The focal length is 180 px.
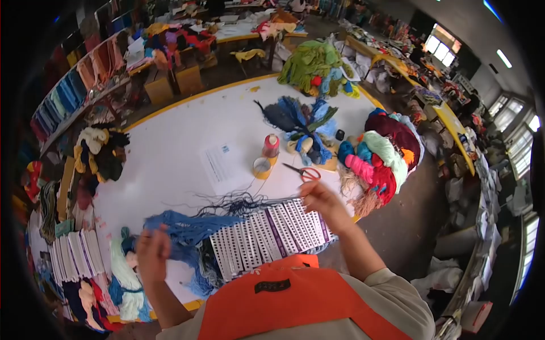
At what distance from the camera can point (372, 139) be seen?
84.7 centimetres

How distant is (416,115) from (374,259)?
284.9cm

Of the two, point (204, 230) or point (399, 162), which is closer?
point (204, 230)

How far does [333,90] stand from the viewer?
120.8 centimetres

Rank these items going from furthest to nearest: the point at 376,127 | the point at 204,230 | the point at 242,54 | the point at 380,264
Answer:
the point at 242,54
the point at 376,127
the point at 204,230
the point at 380,264

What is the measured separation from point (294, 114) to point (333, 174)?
438 millimetres

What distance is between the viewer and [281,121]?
1.019m

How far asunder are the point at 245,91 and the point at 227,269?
1.115 metres

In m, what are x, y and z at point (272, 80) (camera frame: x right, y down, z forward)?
(-0.047, -0.724, 1.248)

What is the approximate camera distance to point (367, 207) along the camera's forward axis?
840mm

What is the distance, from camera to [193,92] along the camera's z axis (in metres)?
2.106

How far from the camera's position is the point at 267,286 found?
0.801 ft

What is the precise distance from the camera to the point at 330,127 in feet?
3.510

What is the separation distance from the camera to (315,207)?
1.211 ft

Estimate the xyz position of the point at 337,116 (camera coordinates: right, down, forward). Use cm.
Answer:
(42.0, -39.4, 114.6)

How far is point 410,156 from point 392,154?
0.236 meters

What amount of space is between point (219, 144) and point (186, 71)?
1.604m

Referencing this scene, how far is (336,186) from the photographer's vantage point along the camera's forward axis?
901 millimetres

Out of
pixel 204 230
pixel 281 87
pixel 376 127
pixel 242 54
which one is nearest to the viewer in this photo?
pixel 204 230

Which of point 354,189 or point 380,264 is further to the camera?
point 354,189

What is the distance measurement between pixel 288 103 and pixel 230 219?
81.5 cm

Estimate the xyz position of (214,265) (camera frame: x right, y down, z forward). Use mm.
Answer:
(-251, 367, 580)

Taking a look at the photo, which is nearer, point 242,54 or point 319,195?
point 319,195
